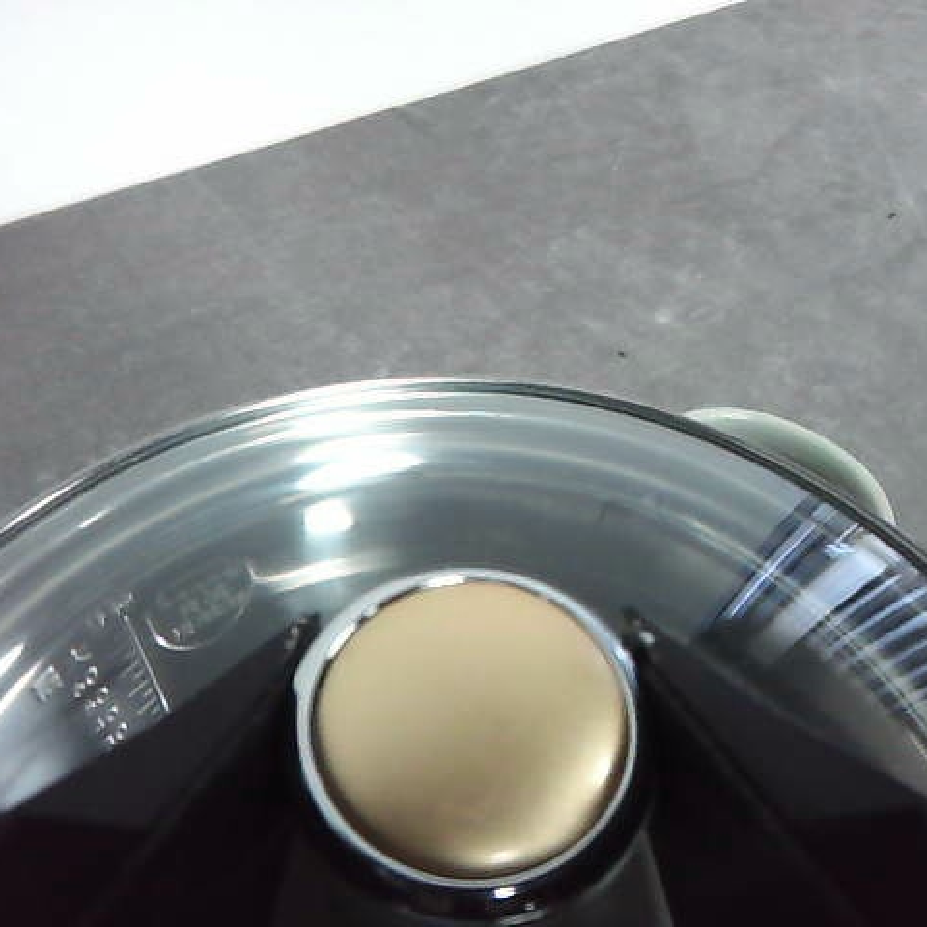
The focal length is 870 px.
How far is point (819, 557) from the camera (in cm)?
16.5
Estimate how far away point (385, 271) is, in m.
0.493
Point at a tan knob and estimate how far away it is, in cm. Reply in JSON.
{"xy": [474, 719], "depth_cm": 10.1}
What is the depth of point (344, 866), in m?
0.095
